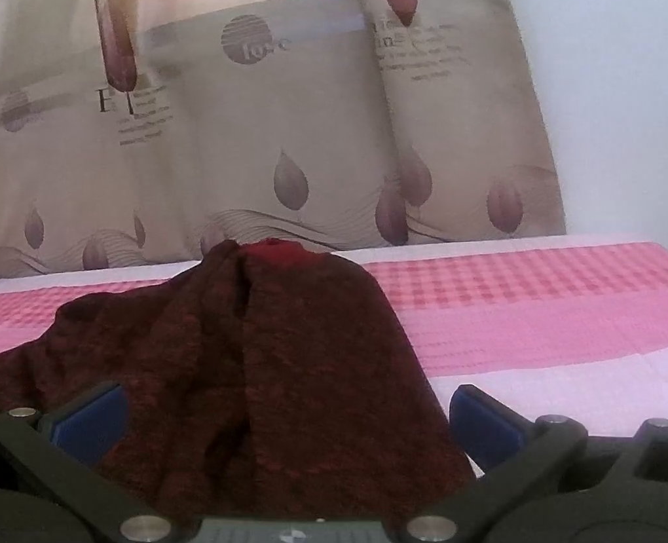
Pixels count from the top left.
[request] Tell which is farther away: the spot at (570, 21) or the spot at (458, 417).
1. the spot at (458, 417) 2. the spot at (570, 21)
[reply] 2.
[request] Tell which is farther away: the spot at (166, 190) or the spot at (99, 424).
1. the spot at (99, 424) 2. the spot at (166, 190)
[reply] 2.
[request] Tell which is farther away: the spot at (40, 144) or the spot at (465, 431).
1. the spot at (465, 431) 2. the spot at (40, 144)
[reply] 2.
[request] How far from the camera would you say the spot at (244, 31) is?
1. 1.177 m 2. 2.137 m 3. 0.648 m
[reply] 3.
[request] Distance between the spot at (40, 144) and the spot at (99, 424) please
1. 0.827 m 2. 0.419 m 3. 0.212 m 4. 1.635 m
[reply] 1.
